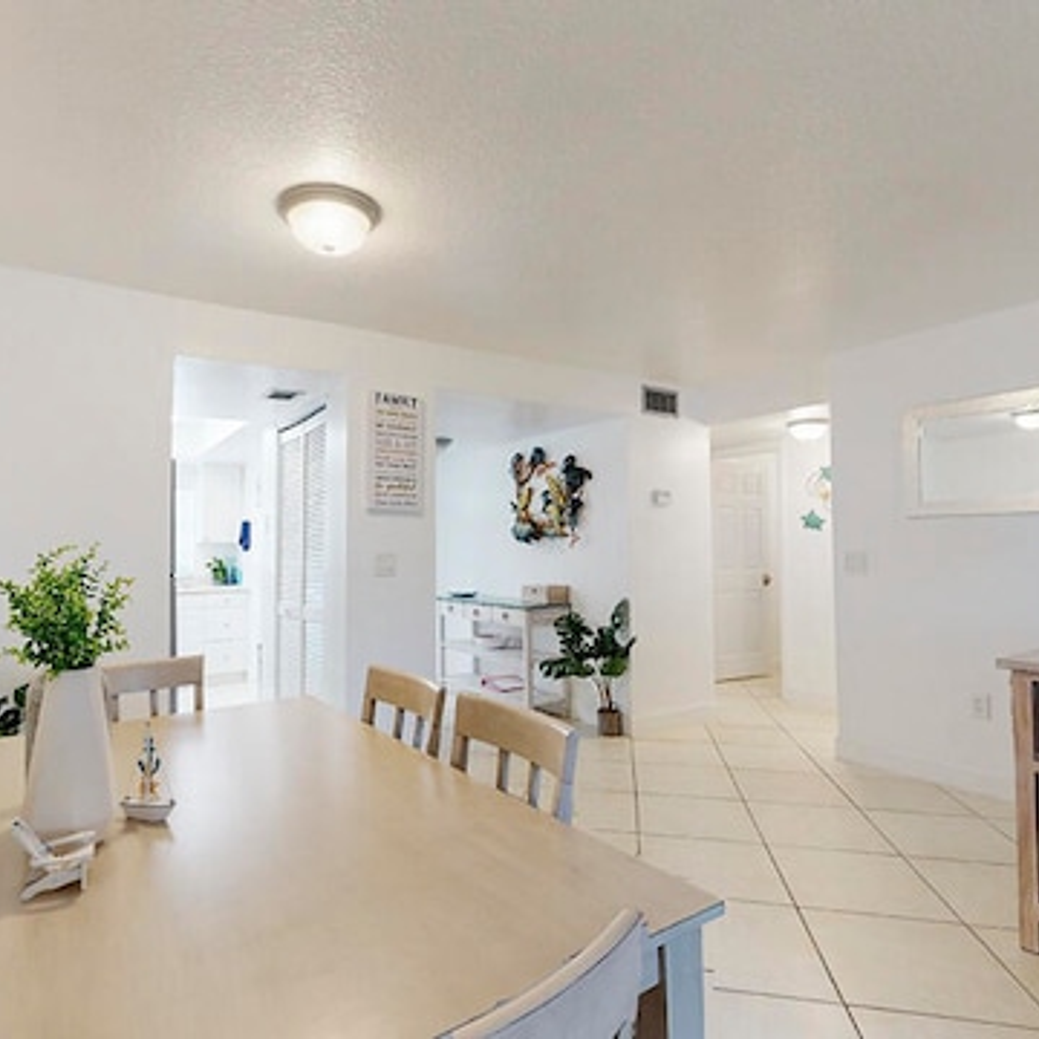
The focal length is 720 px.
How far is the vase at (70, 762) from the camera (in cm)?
107.0
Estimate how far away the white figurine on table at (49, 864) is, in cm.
93.9
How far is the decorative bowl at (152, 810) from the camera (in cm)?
114.7
